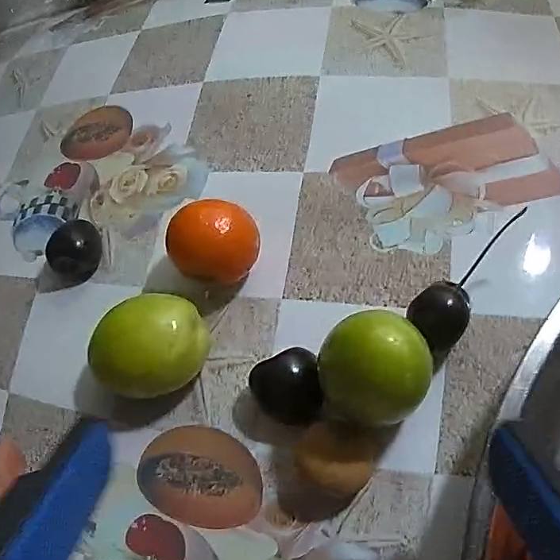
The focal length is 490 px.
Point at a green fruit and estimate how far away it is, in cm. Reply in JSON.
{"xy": [375, 361], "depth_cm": 12.8}
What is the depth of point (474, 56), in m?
0.224
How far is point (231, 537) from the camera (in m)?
0.166
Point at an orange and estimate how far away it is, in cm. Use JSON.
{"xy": [211, 235], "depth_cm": 17.9}
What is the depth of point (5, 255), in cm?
24.6
